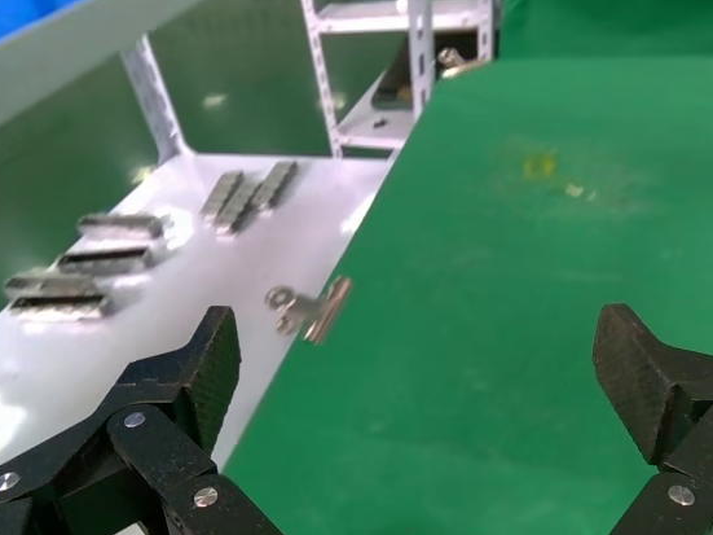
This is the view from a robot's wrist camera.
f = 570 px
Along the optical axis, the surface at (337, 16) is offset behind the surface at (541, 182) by 991 mm.
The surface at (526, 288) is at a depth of 471 mm.
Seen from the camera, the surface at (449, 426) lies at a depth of 378 mm.
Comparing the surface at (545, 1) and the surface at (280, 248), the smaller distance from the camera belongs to the surface at (280, 248).
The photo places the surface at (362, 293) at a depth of 497 mm.
